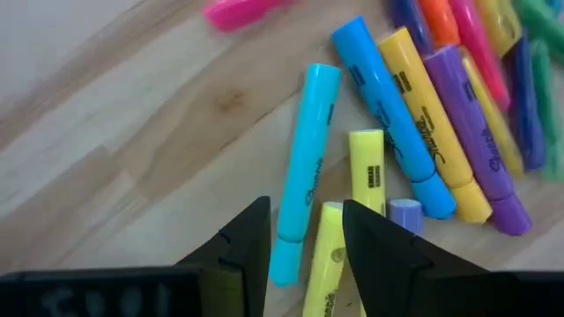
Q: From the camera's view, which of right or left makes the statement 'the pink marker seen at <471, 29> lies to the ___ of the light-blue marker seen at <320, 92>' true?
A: right
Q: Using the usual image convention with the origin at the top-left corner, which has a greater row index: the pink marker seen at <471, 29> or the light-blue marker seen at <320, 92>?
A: the light-blue marker
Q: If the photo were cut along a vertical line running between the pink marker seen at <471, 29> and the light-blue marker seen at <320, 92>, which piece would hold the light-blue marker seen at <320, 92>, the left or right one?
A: left
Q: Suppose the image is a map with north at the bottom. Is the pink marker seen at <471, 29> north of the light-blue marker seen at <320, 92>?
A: no
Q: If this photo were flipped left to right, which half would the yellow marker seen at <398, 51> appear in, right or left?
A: left
